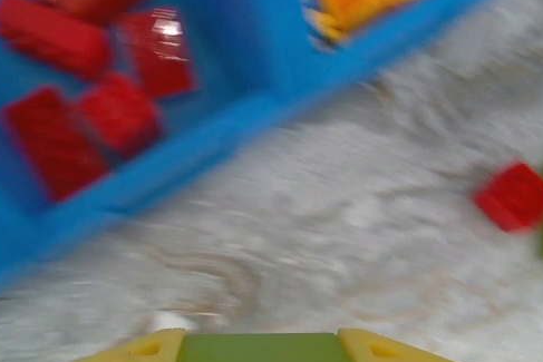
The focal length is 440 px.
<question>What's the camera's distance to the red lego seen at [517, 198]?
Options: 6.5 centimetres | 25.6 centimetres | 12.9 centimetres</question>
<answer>25.6 centimetres</answer>
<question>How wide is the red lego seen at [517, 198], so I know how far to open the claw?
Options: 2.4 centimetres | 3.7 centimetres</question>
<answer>3.7 centimetres</answer>
